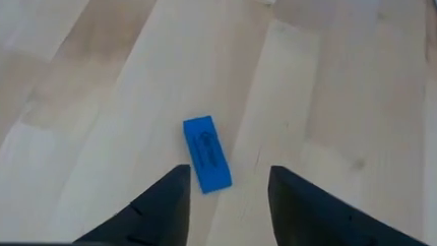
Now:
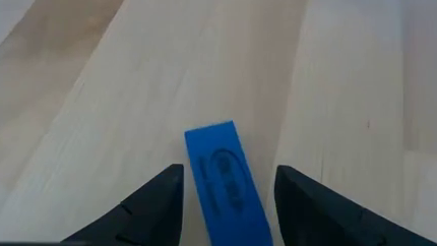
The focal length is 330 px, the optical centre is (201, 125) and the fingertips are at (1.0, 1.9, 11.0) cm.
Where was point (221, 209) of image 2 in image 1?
[204, 164]
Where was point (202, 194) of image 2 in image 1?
[194, 156]
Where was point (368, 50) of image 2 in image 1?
[297, 77]
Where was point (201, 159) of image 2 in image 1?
[193, 137]
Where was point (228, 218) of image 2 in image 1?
[208, 168]
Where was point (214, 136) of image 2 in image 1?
[201, 124]
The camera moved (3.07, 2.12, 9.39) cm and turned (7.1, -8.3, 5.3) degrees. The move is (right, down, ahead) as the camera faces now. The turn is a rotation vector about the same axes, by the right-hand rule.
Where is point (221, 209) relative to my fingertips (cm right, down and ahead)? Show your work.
In image 1: (204, 164)
Lens distortion: small
With the camera's turn undone = (204, 164) rotated by (-7.1, 8.3, -5.3) degrees = (259, 204)
Parallax in x = 259 - 221 = 38 px
Pixels from centre = 259 - 201 = 58 px
Depth = (focal length * move right - pixels from centre * move ahead) / parallax = (330 * 3.07 - 58 * 9.39) / 38 = (1013.1 - 544.62) / 38 = 468.48 / 38 = 12.3 cm
Right of the camera = (x - centre x) * depth / focal length = (221 - 201) * 12.3 / 330 = 0.7 cm
Down from the camera = (y - centre y) * depth / focal length = (209 - 125) * 12.3 / 330 = 3.1 cm
From the fingertips = (right, down, depth) - fingertips = (0.7, 3.1, 12.3) - (1.0, 1.9, 11.0) = (-0.3, 1.2, 1.3) cm
Between the fingers? maybe
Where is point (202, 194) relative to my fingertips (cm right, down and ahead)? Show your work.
In image 1: (194, 156)
Lens distortion: small
With the camera's turn undone = (194, 156) rotated by (-7.1, 8.3, -5.3) degrees = (247, 197)
Parallax in x = 247 - 202 = 45 px
Pixels from centre = 247 - 201 = 46 px
Depth = (focal length * move right - pixels from centre * move ahead) / parallax = (330 * 3.07 - 46 * 9.39) / 45 = (1013.1 - 431.94) / 45 = 581.16 / 45 = 12.9 cm
Right of the camera = (x - centre x) * depth / focal length = (202 - 201) * 12.9 / 330 = 0.0 cm
Down from the camera = (y - centre y) * depth / focal length = (194 - 125) * 12.9 / 330 = 2.7 cm
From the fingertips = (right, down, depth) - fingertips = (0.0, 2.7, 12.9) - (1.0, 1.9, 11.0) = (-1.0, 0.8, 1.9) cm
Between the fingers? maybe
